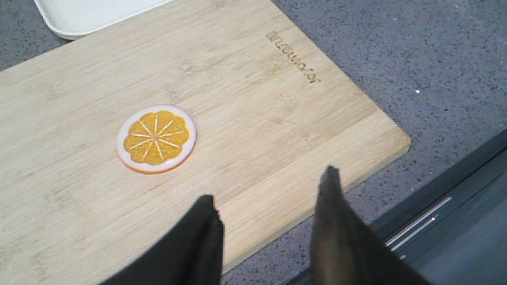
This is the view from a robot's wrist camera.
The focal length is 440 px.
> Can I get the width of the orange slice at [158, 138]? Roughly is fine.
58 mm
